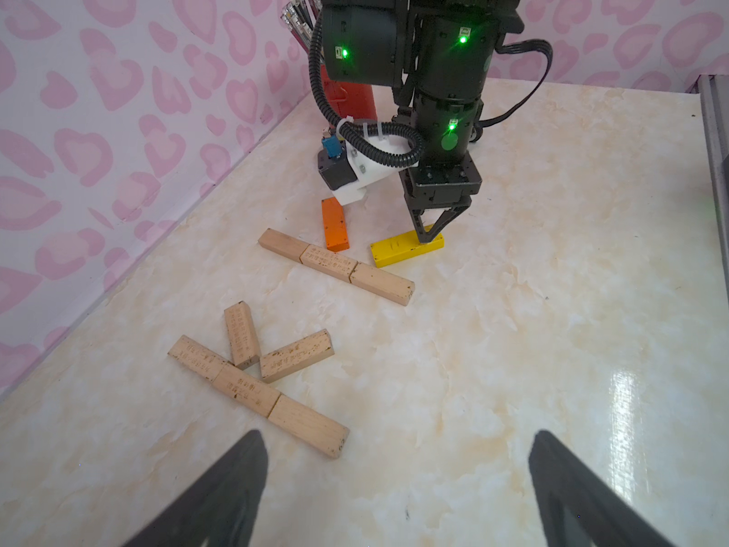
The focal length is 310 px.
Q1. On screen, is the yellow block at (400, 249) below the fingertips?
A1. no

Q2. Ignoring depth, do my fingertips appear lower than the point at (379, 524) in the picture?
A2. no

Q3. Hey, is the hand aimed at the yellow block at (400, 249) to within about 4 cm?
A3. no

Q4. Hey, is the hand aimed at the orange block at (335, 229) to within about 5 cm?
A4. no

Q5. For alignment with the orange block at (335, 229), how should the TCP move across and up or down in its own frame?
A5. left: 8.4 cm; down: 5.2 cm

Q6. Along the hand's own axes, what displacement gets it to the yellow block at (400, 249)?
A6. right: 0.3 cm; down: 6.0 cm; forward: 28.7 cm

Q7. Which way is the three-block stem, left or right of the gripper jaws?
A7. left

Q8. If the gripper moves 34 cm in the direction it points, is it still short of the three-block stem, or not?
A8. no

